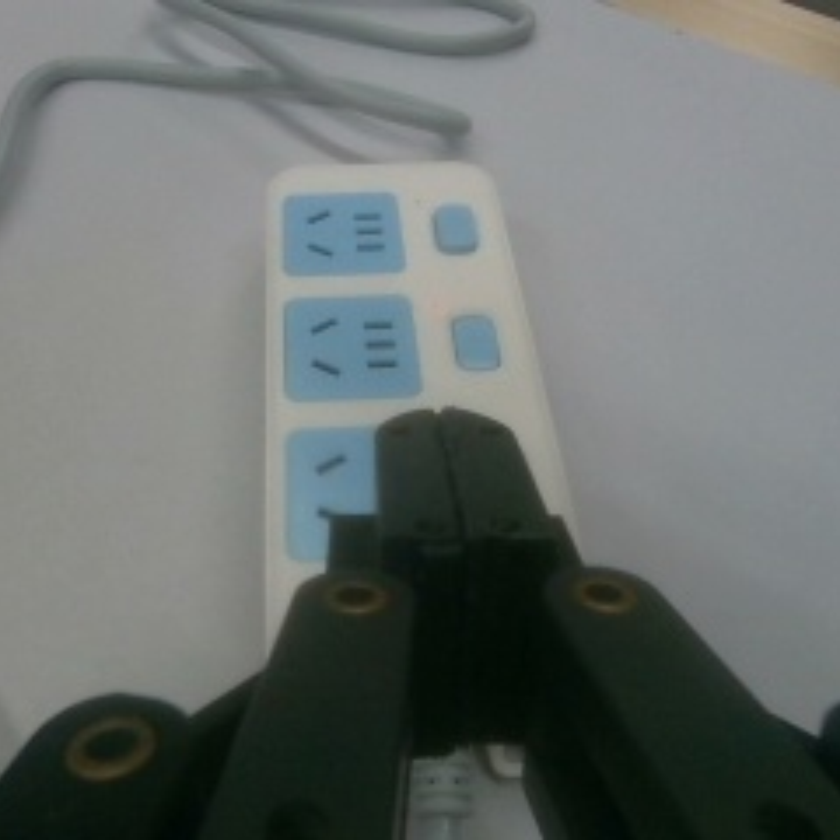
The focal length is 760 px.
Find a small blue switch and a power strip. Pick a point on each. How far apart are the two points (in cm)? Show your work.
Small blue switch: pixel (477, 337), depth ≈ 20.0 cm
Power strip: pixel (400, 330), depth ≈ 20.1 cm
Difference across the image ≈ 2.0 cm
Depth difference = 20.1 − 20.0 = 0.1 cm
Straight-line distance = √(difference across the image² + depth difference²) = √(2.0² + 0.1²) = 2.0 cm
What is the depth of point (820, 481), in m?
0.214
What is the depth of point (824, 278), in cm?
25.7
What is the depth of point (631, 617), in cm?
6.8
